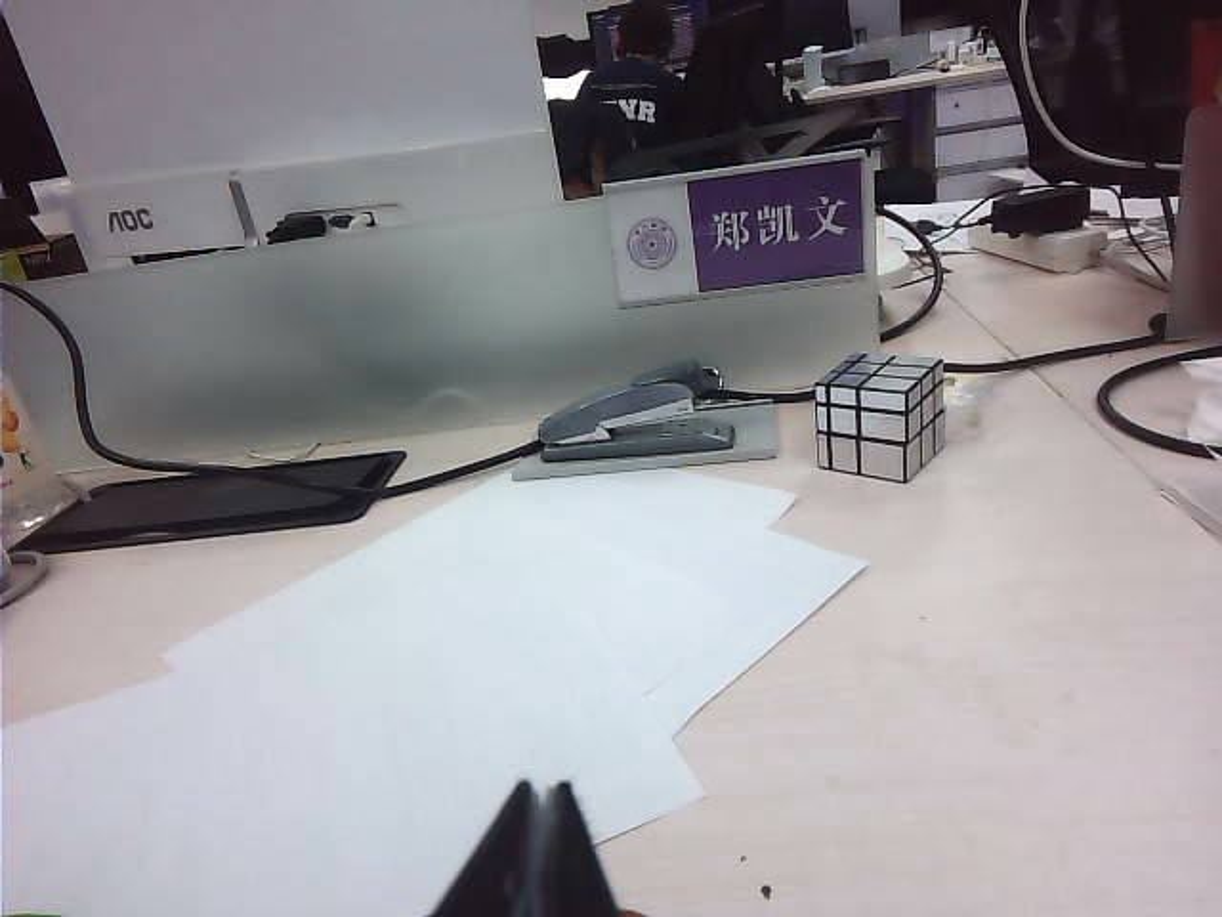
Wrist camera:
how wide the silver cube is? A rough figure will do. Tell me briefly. The silver cube: about 8 centimetres.
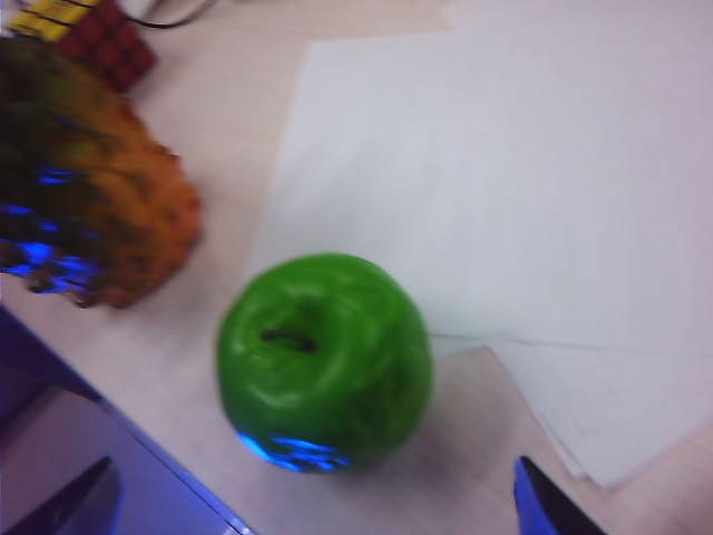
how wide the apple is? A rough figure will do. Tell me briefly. The apple: about 7 centimetres.
